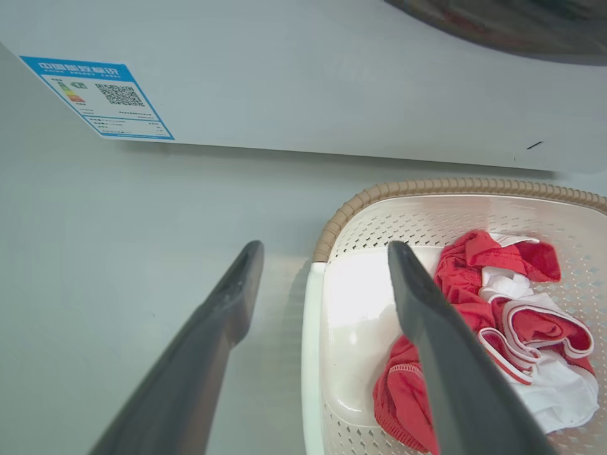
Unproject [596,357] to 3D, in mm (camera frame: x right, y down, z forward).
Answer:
(255, 113, 238)

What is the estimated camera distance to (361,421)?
257 millimetres

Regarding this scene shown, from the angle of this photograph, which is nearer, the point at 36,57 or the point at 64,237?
the point at 36,57

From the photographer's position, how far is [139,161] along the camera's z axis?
1.131 feet

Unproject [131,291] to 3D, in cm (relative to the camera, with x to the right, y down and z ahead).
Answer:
(-16.6, 6.2, 30.4)

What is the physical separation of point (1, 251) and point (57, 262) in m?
0.051

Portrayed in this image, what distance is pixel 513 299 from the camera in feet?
0.867

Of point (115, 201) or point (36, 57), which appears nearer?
point (36, 57)

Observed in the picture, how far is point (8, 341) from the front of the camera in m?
0.271

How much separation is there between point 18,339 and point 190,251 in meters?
0.162

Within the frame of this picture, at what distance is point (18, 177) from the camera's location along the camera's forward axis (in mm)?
314

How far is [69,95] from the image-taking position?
245mm

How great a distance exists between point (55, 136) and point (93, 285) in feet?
0.536

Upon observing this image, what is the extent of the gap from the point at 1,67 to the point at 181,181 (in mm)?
219

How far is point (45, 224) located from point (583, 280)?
51.3cm

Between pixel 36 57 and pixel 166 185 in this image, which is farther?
pixel 166 185

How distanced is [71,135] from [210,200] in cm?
15.9

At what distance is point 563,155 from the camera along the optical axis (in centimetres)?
31.9

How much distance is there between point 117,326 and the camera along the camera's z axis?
0.288 m

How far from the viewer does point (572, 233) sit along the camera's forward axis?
0.263m

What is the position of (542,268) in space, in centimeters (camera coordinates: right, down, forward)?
(23.1, 3.9, 27.8)
